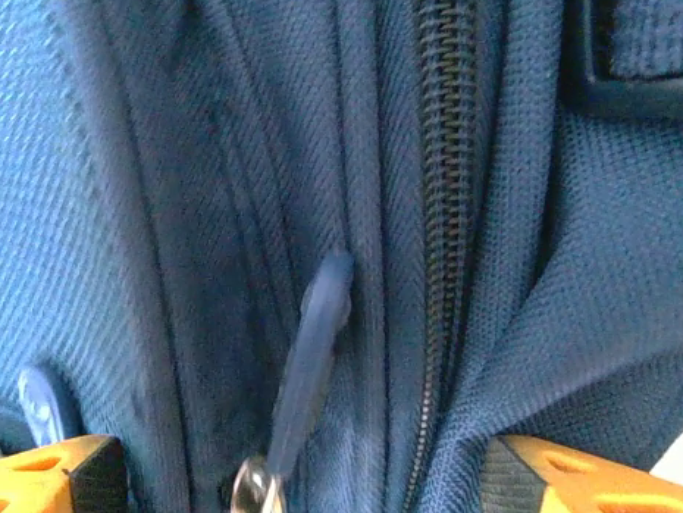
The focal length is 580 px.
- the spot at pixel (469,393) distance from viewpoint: 9.0 centimeters
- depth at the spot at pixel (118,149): 7.1 centimeters
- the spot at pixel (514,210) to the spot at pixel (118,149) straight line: 5.3 centimeters
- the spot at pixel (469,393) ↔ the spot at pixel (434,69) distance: 4.8 centimeters
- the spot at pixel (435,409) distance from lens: 9.1 centimeters
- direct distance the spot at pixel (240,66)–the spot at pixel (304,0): 1.2 centimeters
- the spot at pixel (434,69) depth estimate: 7.2 centimeters
